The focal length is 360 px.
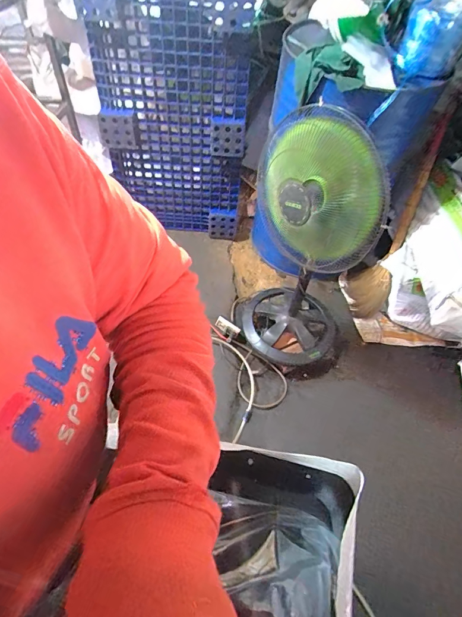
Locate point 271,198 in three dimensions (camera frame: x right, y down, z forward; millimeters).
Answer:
(125, -338, 1099)

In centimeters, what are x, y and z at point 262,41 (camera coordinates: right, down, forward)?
(12.5, -107.2, 144.1)

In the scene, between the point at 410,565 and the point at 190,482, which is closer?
the point at 190,482

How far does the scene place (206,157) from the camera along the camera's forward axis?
1670 millimetres

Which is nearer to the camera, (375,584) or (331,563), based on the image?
(331,563)

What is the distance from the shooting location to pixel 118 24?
1323mm

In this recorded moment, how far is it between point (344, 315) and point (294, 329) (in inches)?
13.82

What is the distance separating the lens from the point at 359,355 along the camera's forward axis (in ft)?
5.23

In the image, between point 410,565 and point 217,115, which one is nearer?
point 410,565

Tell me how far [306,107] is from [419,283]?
90.9 centimetres

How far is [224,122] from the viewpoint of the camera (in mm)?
1538

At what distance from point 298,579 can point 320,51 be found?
4.797 feet

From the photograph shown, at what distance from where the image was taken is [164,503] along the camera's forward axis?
17.9 centimetres

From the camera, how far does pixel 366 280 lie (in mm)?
1810

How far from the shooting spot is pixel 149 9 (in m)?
1.31

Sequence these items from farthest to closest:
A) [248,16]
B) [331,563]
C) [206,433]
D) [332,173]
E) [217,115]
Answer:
[217,115] → [248,16] → [332,173] → [331,563] → [206,433]

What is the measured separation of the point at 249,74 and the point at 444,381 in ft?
4.92

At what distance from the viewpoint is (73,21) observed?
133.8 cm

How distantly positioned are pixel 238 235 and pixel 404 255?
866mm

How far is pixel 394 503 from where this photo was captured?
3.979 ft

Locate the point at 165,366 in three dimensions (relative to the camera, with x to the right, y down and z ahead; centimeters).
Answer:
(-4.5, 4.0, 24.8)

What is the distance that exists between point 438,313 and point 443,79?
0.84m

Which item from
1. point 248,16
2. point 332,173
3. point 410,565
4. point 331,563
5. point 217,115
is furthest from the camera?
point 217,115
